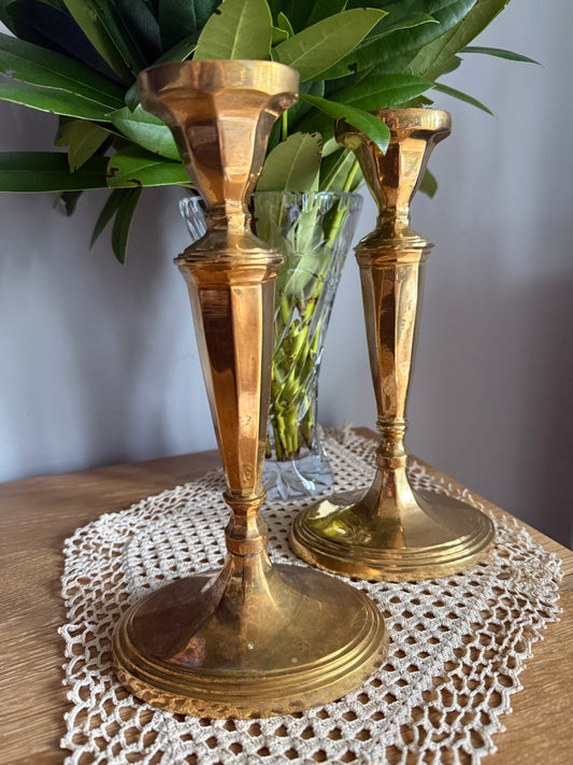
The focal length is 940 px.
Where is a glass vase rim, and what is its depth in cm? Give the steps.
Pixel: (285, 195)
Endpoints: (182, 197), (360, 195)
Size in the image = sqrt((360 - 182)^2 + (197 - 195)^2) = 178 px
True size ≈ 10.4 cm
Distance = focal length * true size / size in the image = 940 * 10.4 / 178 = 54.9 cm
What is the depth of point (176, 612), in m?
0.43
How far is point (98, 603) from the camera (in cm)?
47.4
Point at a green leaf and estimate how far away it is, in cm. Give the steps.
Pixel: (371, 97)
Endpoints: (298, 126), (429, 80)
Size in the image = sqrt((429 - 298)^2 + (126 - 80)^2) = 139 px
True size ≈ 7.4 cm
Distance = focal length * true size / size in the image = 940 * 7.4 / 139 = 50.0 cm
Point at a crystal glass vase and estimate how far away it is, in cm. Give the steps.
Pixel: (298, 323)
Endpoints: (296, 497), (298, 194)
Size in the image = sqrt((298 - 296)^2 + (497 - 194)^2) = 303 px
True size ≈ 18.2 cm
Distance = focal length * true size / size in the image = 940 * 18.2 / 303 = 56.5 cm
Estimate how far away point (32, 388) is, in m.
0.69
